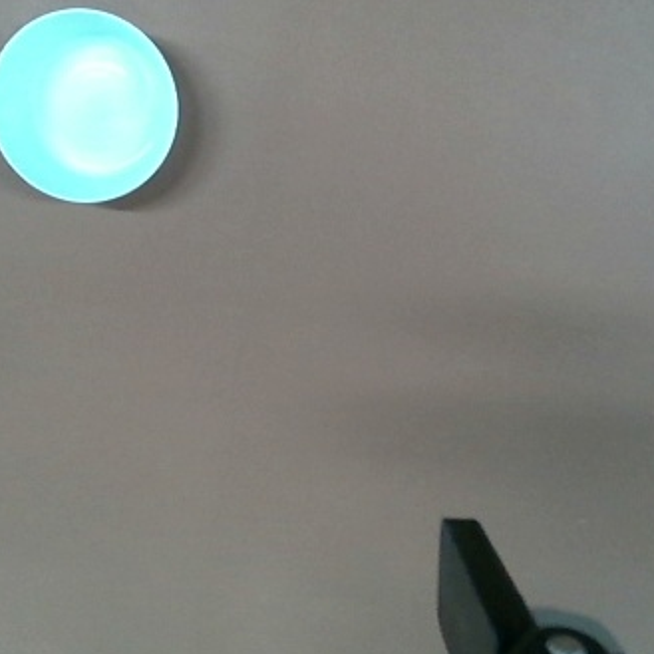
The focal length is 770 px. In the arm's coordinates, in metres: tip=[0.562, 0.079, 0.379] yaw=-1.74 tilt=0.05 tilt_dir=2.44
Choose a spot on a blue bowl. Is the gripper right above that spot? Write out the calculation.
Blue bowl: pixel (82, 94)
Where the gripper would land: (264, 253)
Offset right in the image ≈ -0.120 m
Offset up in the image ≈ 0.110 m
Image right, in the arm's axes = (cos(yaw), sin(yaw)) = (cos(-1.74), sin(-1.74)) = (-0.168, -0.986)
Image up, in the arm's axes = (-sin(yaw), cos(yaw)) = (0.986, -0.168)
Move = offset right × image right + offset up × image up = -0.120 × (-0.168, -0.986) + 0.110 × (0.986, -0.168) = (0.129, 0.100) m
Goal = tip + move = (0.562, 0.079) + (0.129, 0.100) = (0.691, 0.179) m
Length of the move = √(0.129² + 0.100²) = 0.163 m
Lined up (within 0.02 m)? 0.163 ≥ 0.02, so no
